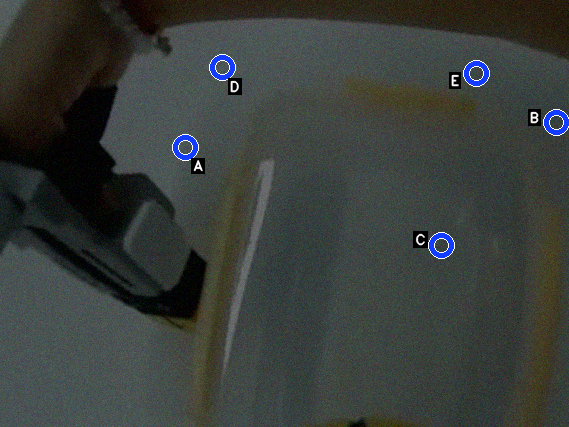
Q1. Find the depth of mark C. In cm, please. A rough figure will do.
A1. 20 cm.

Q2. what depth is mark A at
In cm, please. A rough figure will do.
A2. 25 cm.

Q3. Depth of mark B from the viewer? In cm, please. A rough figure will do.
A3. 21 cm.

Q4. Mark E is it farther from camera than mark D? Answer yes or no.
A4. No.

